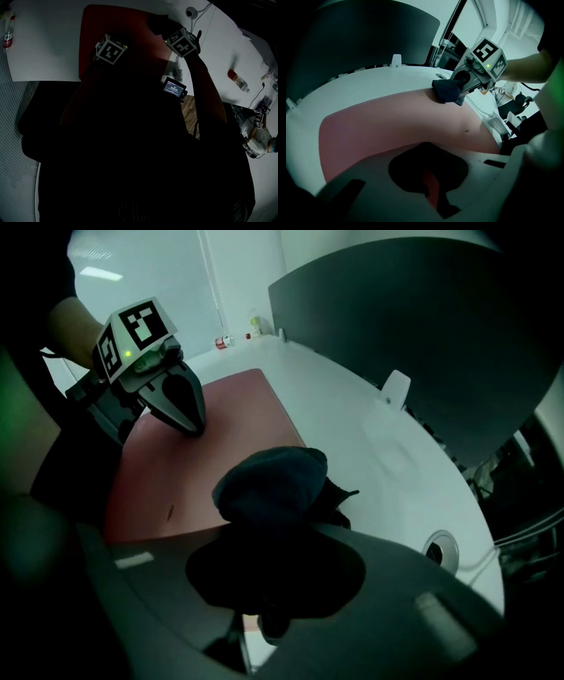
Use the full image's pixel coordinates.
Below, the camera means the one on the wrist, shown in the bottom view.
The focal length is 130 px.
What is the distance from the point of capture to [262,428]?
18.1cm

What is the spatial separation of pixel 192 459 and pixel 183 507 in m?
0.067

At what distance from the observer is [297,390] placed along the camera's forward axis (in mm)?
225

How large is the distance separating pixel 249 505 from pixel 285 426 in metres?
0.122

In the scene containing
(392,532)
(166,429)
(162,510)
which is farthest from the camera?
(166,429)

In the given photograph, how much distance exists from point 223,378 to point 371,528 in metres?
0.406

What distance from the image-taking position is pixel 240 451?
162 millimetres

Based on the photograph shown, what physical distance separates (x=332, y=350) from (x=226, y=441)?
320mm

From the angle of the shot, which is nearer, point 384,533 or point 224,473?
point 384,533

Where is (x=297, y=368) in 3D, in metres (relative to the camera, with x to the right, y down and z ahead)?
(0.038, -0.193, 0.277)

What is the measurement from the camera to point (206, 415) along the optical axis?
21.7 cm

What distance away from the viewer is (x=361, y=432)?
0.516ft

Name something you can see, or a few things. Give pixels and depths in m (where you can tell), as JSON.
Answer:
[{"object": "dark curved wall", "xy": [423, 328]}, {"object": "dark bunched cloth", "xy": [268, 480], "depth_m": 0.090}]

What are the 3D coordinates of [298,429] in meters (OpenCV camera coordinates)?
(0.023, -0.031, 0.172)

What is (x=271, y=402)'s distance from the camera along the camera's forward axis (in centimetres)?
21.2

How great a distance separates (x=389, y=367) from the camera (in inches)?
6.08

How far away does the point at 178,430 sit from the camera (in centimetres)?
16.4

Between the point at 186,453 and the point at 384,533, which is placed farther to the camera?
the point at 186,453
